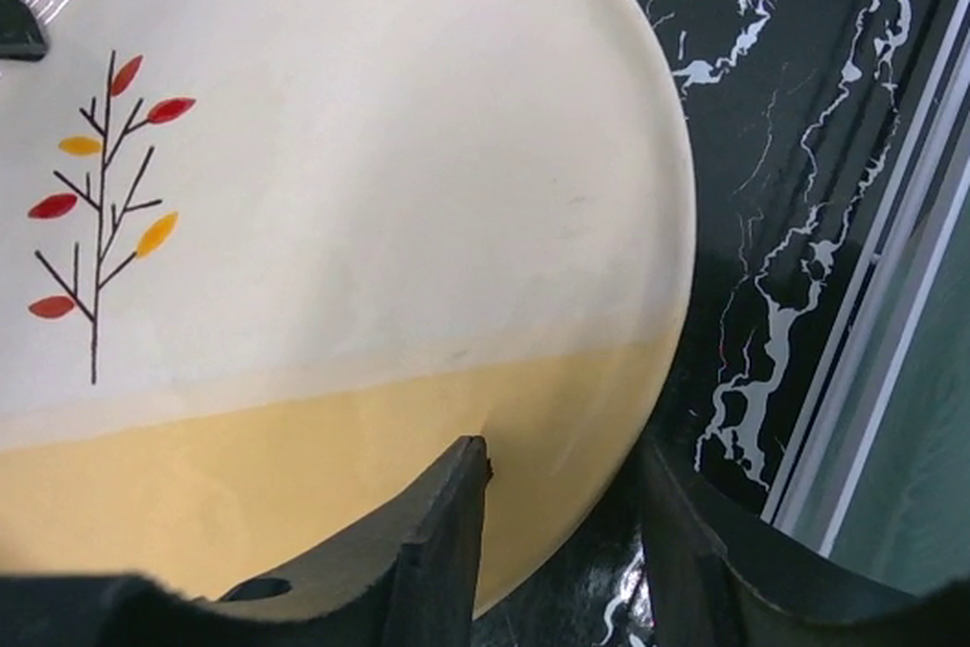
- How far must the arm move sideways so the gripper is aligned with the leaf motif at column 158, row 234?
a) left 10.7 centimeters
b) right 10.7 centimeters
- a)
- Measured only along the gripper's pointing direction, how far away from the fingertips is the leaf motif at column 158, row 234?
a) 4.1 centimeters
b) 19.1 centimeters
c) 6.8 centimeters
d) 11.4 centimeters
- c)
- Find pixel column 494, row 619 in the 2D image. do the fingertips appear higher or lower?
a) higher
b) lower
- a)
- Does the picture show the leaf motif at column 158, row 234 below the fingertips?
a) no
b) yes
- a)
